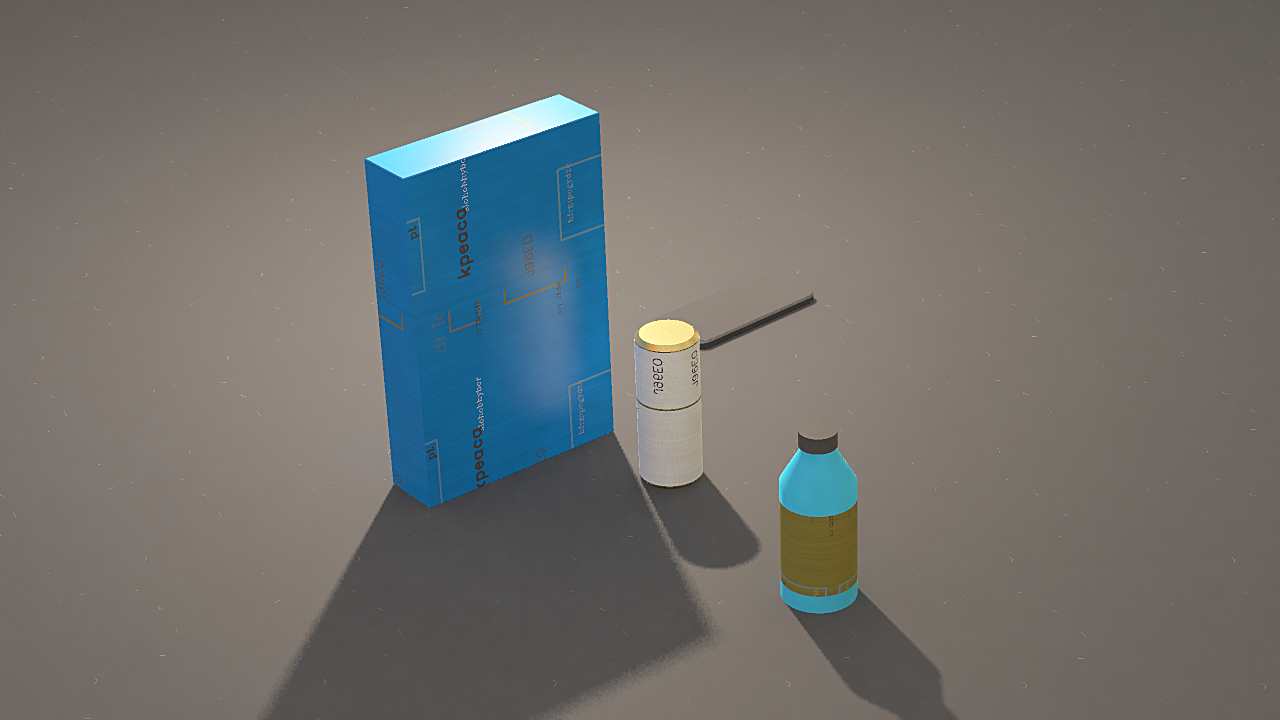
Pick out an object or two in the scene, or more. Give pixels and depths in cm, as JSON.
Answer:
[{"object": "box", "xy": [492, 296], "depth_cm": 223.1}, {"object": "phone", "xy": [740, 307], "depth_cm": 255.4}]

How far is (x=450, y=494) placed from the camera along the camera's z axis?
2.278m

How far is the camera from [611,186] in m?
2.825

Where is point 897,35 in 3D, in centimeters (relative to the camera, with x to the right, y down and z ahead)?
(29.5, -37.2, 316.8)

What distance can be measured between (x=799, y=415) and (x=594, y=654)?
1.303 ft

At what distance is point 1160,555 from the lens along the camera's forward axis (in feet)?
7.108

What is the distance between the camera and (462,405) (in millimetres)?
2251

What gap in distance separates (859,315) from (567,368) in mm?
358

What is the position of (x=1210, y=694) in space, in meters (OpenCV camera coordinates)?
(0.412, 0.242, 1.998)

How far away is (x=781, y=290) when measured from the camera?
258.2 cm

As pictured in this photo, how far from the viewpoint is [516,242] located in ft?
7.305

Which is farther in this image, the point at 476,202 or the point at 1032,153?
the point at 1032,153

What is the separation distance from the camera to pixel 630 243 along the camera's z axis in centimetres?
270.3

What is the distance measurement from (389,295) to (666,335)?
0.225 metres

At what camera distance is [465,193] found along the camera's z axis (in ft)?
7.137

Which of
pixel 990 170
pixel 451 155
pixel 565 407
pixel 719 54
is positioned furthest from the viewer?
pixel 719 54

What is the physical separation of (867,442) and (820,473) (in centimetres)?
28.2

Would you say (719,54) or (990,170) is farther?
(719,54)
